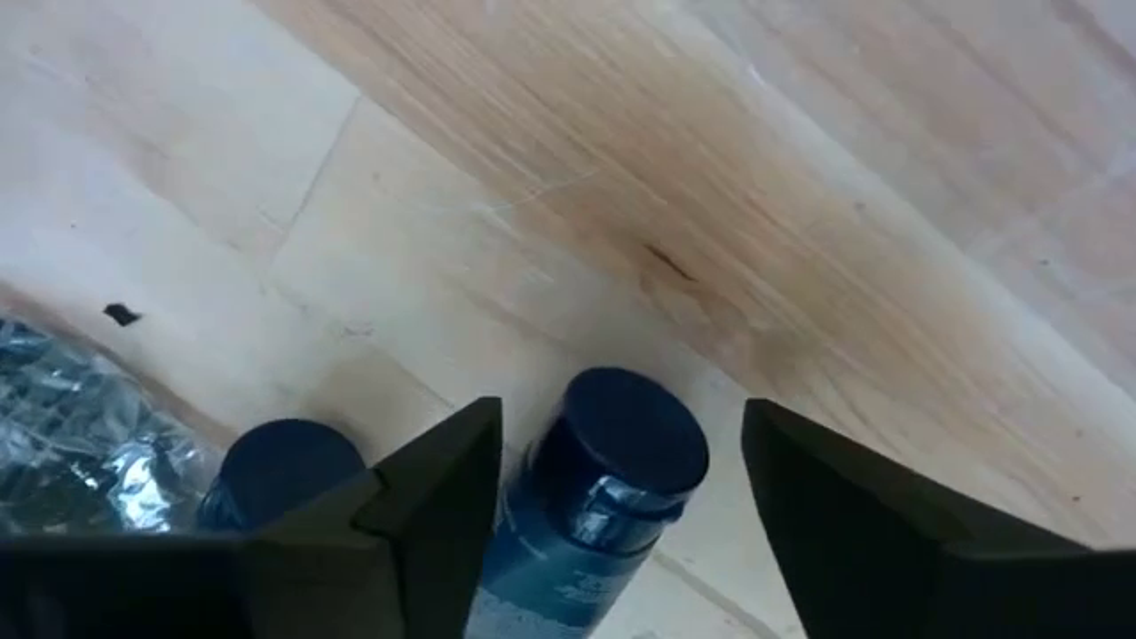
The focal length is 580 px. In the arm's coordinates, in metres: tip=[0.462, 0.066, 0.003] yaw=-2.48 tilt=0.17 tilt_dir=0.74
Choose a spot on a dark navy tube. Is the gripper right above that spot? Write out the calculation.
Dark navy tube: at (604, 465)
Where the gripper would land: (625, 419)
Gap right in the picture ~ -0.002 m
Gap up in the picture ~ 0.003 m
Picture right, in the arm's axes = (cos(yaw), sin(yaw)) = (cos(-2.48), sin(-2.48)) = (-0.789, -0.614)
Picture up, in the arm's axes = (-sin(yaw), cos(yaw)) = (0.614, -0.789)
Move = gap right * picture right + gap up * picture up = -0.002 * (-0.789, -0.614) + 0.003 * (0.614, -0.789) = (0.003, -0.001) m
New position = tip + move = (0.462, 0.066) + (0.003, -0.001) = (0.465, 0.065) m
Length of the move = sqrt(0.003**2 + (-0.001)**2) = 0.003 m
Lined up (within 0.02 m)? 0.003 < 0.02, so yes
